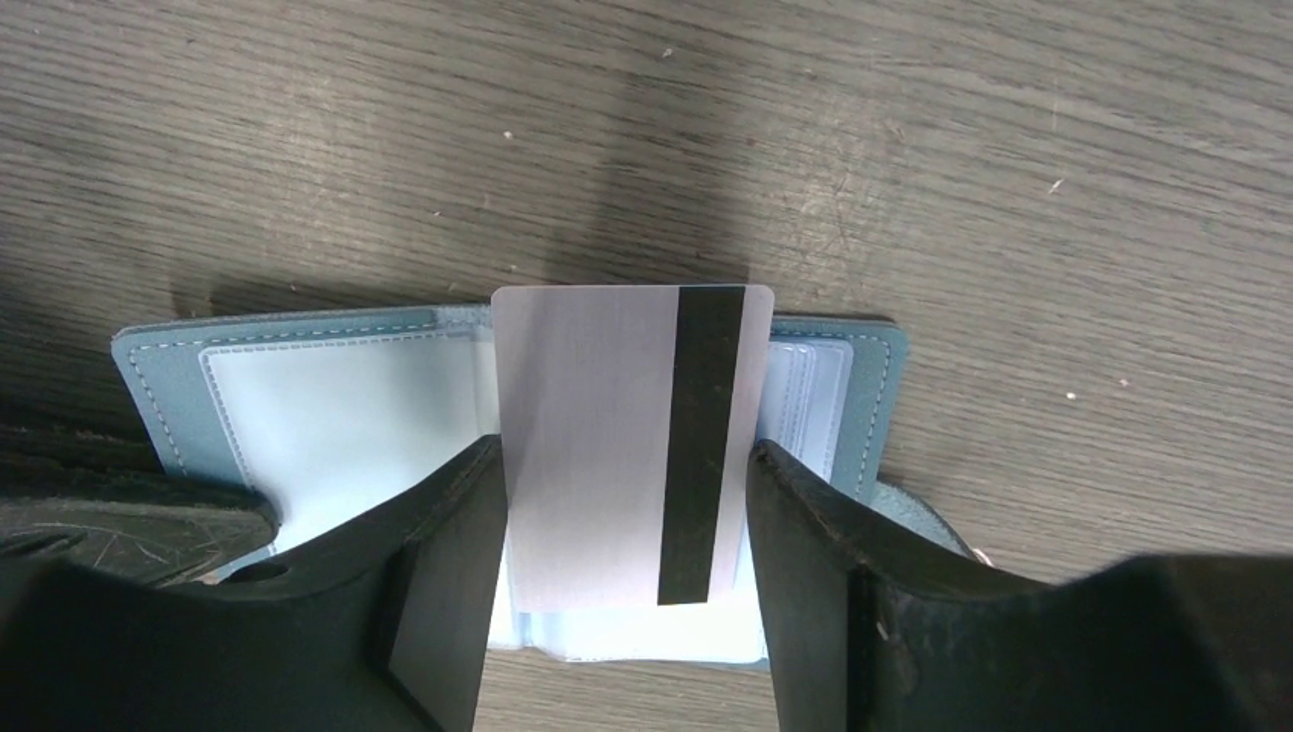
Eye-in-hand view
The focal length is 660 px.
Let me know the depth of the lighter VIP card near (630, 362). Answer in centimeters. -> 13.2 centimeters
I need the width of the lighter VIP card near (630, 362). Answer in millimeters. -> 52 millimeters
